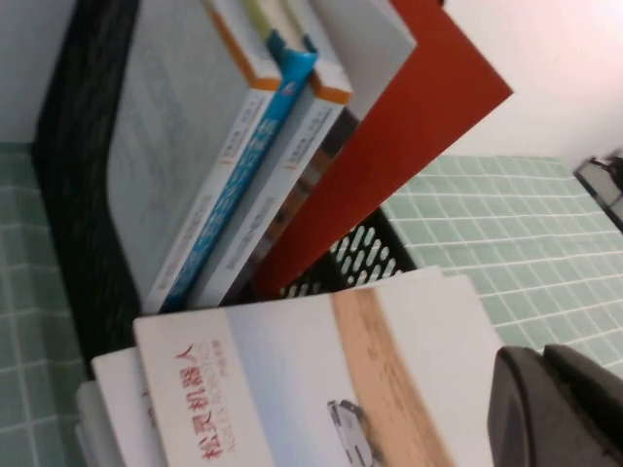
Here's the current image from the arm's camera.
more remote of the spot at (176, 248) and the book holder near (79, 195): book holder near (79, 195)
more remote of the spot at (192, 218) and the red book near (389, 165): red book near (389, 165)
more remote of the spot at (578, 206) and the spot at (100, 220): spot at (578, 206)
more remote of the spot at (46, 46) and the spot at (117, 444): spot at (46, 46)
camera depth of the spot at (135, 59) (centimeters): 35.1
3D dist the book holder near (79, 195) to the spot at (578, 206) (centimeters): 80.6
